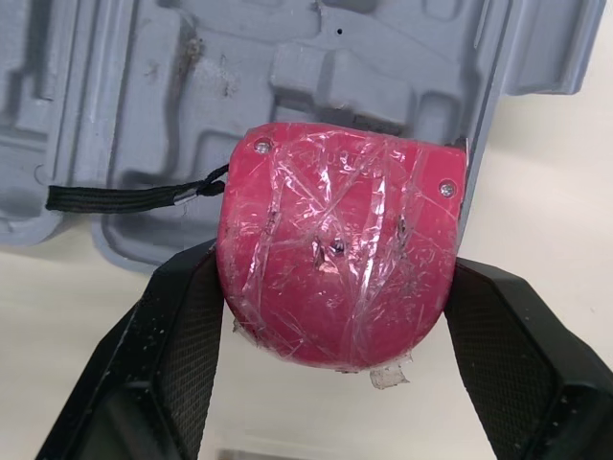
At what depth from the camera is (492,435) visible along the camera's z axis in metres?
0.075

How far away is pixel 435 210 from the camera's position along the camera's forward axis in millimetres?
88

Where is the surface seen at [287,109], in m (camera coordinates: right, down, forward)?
(-0.007, -0.045, 0.133)

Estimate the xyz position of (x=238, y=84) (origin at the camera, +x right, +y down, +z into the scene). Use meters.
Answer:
(-0.024, -0.053, 0.131)

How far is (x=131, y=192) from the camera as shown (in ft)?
0.380

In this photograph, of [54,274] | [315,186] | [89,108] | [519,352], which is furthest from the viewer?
[54,274]

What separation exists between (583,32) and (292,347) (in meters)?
0.117

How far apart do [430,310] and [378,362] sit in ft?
0.055

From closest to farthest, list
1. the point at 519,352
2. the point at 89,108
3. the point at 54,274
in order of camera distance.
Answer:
the point at 519,352 < the point at 89,108 < the point at 54,274

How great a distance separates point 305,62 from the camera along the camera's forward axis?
12.5cm

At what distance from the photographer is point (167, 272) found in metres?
0.078

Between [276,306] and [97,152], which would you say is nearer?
[276,306]

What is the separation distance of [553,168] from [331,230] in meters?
0.111

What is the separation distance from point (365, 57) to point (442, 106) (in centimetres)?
3.2

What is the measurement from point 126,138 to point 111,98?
0.013 m

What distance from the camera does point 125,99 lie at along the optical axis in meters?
0.119

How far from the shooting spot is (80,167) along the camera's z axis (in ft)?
0.384

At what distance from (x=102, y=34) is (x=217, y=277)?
0.085 m

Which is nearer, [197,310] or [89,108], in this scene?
[197,310]

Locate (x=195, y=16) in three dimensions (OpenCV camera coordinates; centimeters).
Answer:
(-3.8, -7.4, 12.6)

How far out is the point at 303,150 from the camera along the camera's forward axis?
8.8cm

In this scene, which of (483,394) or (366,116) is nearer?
(483,394)

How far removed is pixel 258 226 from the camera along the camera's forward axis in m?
0.085
